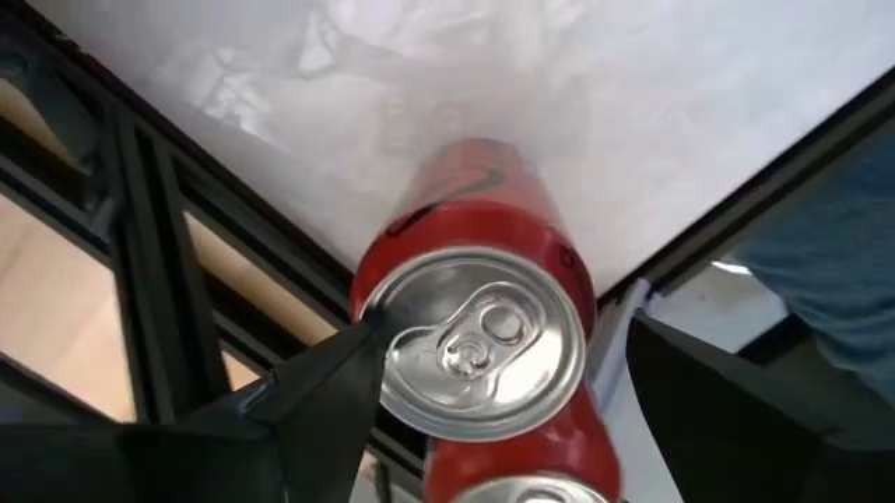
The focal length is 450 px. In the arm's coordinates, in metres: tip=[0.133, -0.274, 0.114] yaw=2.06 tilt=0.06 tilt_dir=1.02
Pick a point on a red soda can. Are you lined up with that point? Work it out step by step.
Red soda can: pixel (476, 302)
Going straight down, the gripper lands at: (493, 334)
Error right in the image ≈ -0.004 m
Error up in the image ≈ 0.010 m
Image right, in the arm's axes = (cos(yaw), sin(yaw)) = (cos(2.06), sin(2.06)) = (-0.470, 0.883)
Image up, in the arm's axes = (-sin(yaw), cos(yaw)) = (-0.883, -0.470)
Move = error right × image right + error up × image up = -0.004 × (-0.470, 0.883) + 0.010 × (-0.883, -0.470) = (-0.007, -0.008) m
Target = tip + move = (0.133, -0.274) + (-0.007, -0.008) = (0.126, -0.282) m
Length of the move = √((-0.007)² + (-0.008)²) = 0.011 m
Lined up (within 0.02 m)? 0.011 < 0.02, so yes
